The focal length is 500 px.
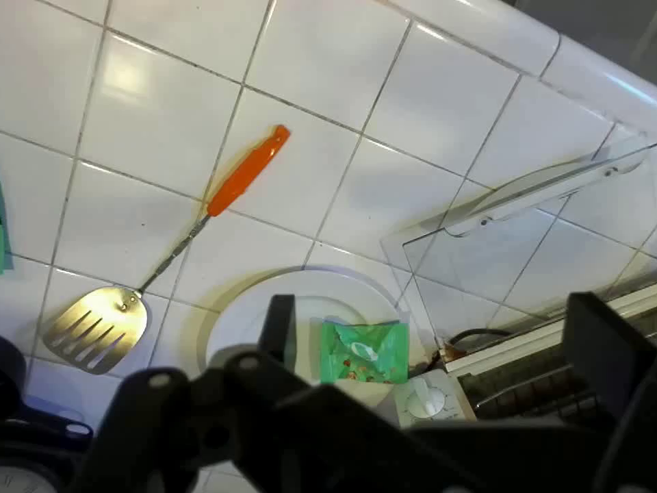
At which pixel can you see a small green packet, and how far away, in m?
(364, 352), 0.532 m

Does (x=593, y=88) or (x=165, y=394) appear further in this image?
(x=593, y=88)

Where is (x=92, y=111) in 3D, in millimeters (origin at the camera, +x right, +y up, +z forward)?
(-197, 113, 426)

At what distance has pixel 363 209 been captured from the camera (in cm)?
48.7

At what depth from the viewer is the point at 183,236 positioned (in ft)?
1.578

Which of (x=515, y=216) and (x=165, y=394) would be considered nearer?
(x=165, y=394)

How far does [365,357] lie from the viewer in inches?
21.00

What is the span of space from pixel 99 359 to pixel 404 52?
426 millimetres

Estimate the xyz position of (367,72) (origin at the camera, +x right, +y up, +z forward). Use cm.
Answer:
(3.4, 15.0, 43.3)

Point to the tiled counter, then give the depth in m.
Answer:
[244, 171], 0.456 m

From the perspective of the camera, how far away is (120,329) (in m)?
0.514

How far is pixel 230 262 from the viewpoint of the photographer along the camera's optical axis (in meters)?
0.497

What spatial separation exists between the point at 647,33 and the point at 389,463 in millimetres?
1379

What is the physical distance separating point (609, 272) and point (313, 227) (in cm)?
33.1

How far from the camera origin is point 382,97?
443 millimetres

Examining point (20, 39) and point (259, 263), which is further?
point (259, 263)

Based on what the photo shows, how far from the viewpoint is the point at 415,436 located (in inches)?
3.63

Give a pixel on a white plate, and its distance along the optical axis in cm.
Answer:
(258, 301), 49.9 cm

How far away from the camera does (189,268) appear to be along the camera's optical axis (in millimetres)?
495

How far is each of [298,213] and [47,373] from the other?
1.033 feet
